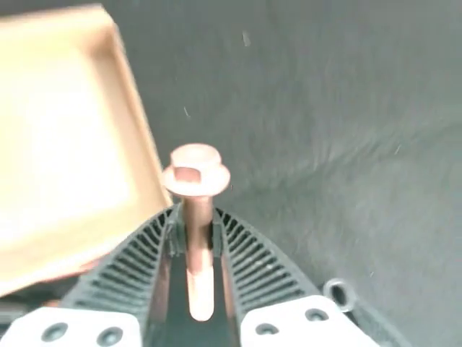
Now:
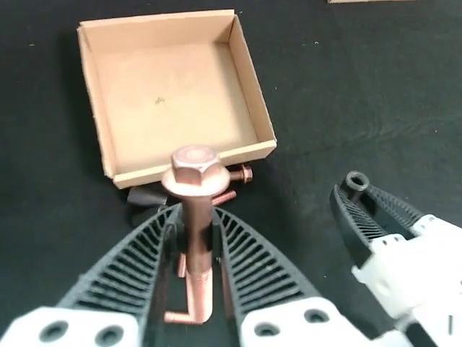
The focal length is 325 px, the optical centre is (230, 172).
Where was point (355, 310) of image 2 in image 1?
out of view
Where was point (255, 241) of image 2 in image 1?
on the gripper
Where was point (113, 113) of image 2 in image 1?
out of view
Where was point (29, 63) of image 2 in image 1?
out of view
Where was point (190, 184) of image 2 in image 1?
moved
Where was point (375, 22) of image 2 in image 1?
out of view
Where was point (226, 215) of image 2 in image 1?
on the gripper
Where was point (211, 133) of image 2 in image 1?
[94, 190]
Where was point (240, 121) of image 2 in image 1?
[136, 165]
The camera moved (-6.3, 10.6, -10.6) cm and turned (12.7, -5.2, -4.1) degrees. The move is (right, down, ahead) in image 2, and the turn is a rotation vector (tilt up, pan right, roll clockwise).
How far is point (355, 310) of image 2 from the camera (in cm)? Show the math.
Match in image 1: out of view, so can't triangulate
Estimated depth ≈ 30.2 cm
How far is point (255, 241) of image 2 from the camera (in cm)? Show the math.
Match in image 1: it moves with the camera, so can't triangulate
Estimated depth ≈ 10.9 cm
